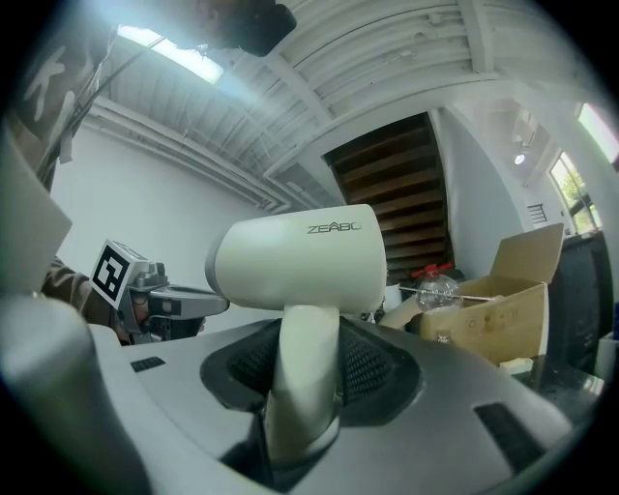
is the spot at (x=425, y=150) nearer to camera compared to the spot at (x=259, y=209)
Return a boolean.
True
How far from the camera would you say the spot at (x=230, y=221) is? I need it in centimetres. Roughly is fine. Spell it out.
Two hundred centimetres.
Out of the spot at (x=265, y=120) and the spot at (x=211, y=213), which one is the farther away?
The spot at (x=211, y=213).
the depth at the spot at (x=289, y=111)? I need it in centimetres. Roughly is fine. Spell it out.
One hundred twenty-one centimetres.
